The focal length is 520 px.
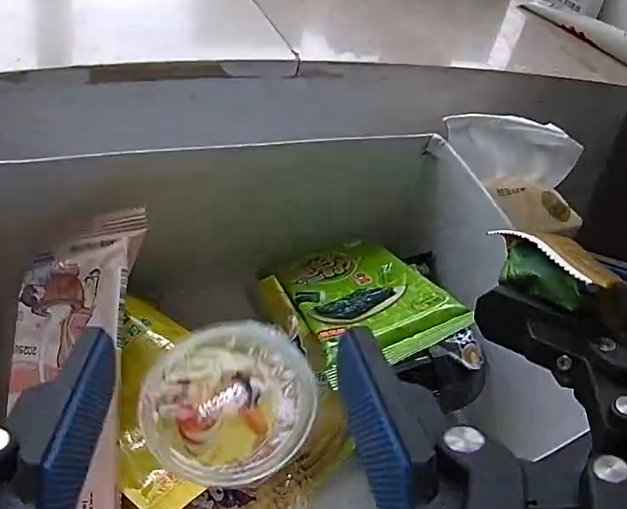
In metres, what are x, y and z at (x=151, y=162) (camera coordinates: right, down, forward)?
(-0.084, -0.048, 0.260)

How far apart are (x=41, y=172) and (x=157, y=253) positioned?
90mm

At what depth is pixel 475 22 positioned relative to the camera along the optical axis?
504 millimetres

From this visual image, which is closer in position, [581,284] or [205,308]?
[581,284]

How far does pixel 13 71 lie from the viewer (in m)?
0.26

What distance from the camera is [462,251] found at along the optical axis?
1.060 feet

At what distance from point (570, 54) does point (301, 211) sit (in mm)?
422

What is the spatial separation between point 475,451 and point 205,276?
0.884 ft

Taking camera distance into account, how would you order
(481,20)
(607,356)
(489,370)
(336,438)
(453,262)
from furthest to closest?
(481,20) > (453,262) > (489,370) > (336,438) > (607,356)

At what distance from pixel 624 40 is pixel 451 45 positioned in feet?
1.09

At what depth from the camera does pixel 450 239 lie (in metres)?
0.33

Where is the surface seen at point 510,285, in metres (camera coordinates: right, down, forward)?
(0.066, 0.011, 0.166)

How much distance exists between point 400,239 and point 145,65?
0.21 meters

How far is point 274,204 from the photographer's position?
313 millimetres

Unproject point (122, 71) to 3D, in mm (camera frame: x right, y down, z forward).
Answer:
(-117, -113, 293)

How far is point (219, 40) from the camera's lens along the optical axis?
336 millimetres

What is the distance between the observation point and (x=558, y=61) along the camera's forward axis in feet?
1.62

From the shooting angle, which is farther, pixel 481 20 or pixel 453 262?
pixel 481 20

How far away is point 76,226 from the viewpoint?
262 mm

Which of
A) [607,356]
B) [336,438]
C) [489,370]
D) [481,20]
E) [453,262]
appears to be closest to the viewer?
[607,356]

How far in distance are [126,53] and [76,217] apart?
116mm

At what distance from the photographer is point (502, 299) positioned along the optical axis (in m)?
0.16

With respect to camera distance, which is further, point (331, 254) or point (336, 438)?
point (331, 254)
